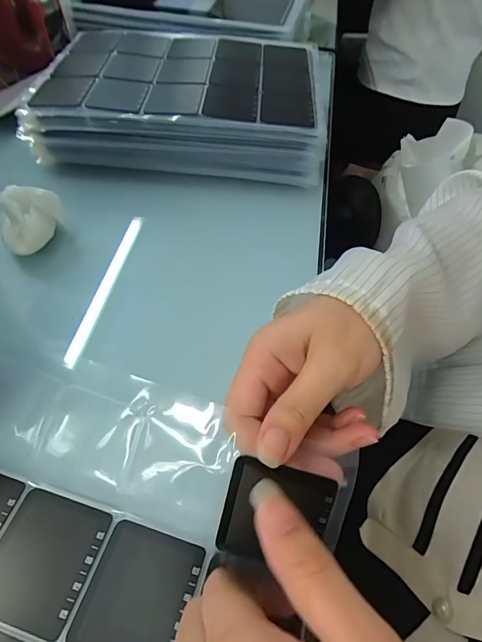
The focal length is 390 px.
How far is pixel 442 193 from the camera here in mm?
353

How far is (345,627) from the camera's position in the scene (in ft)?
0.406

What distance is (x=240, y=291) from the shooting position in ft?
1.722

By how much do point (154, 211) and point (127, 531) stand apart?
1.071ft

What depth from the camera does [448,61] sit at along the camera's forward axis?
829 mm

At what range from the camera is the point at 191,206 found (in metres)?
0.422

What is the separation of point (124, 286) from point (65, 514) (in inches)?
12.80

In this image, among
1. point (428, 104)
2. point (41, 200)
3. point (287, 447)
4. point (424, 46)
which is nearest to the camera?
point (287, 447)

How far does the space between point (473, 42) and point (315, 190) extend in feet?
2.644

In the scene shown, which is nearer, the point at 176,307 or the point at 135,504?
the point at 135,504

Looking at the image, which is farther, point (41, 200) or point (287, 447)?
point (41, 200)

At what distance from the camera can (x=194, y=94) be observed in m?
0.392

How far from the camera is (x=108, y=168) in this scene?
0.388 meters

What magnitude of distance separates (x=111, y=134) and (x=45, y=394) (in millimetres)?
324

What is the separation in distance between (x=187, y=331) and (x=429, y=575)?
38.3cm

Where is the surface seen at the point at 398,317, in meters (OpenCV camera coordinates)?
(0.082, -0.002, 0.201)

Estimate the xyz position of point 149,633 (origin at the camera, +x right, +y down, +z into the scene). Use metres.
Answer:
(-0.043, 0.145, 0.181)

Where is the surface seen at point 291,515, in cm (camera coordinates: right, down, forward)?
(1.9, 7.5, 15.1)

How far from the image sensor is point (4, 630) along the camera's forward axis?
0.179 metres

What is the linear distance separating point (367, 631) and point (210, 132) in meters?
0.356

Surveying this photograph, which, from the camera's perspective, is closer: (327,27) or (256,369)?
(256,369)

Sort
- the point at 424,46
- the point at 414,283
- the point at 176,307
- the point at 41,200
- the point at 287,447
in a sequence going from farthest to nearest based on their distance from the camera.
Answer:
1. the point at 424,46
2. the point at 176,307
3. the point at 41,200
4. the point at 414,283
5. the point at 287,447

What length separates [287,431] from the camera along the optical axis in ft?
0.622
